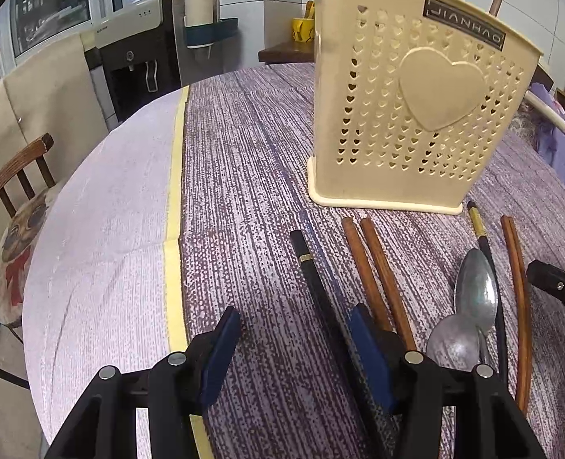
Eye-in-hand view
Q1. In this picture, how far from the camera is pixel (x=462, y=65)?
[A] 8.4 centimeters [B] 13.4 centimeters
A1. A

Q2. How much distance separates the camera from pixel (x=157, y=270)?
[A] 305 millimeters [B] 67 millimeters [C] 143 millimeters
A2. C

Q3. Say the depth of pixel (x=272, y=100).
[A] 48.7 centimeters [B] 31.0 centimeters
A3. B

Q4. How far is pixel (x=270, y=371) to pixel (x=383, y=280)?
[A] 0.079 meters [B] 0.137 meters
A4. A

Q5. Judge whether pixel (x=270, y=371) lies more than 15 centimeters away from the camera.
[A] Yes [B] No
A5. B

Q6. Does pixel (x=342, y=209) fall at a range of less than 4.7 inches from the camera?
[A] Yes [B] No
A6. B

